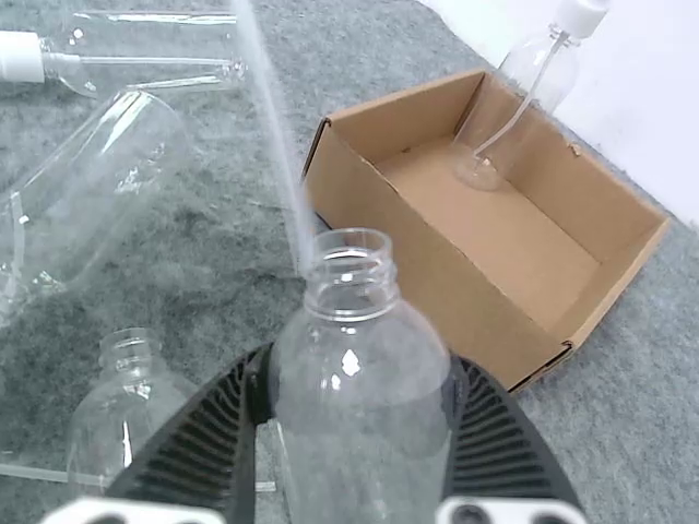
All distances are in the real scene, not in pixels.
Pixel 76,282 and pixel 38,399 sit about 50 mm from each other.
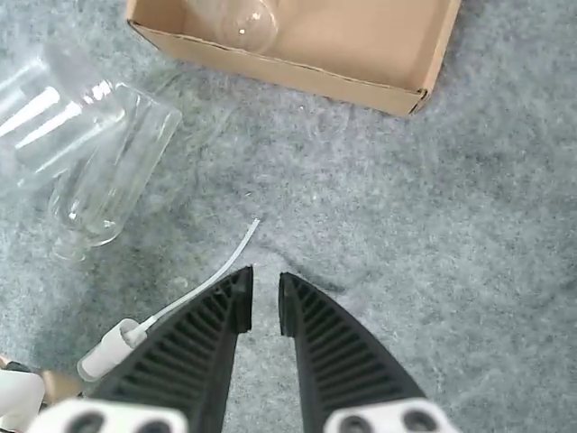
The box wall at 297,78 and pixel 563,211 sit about 170 mm from each other.
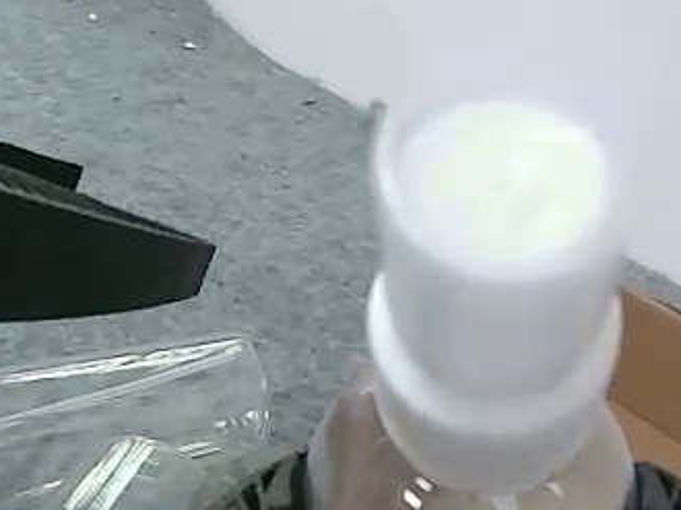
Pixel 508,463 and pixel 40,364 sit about 282 mm from each other.
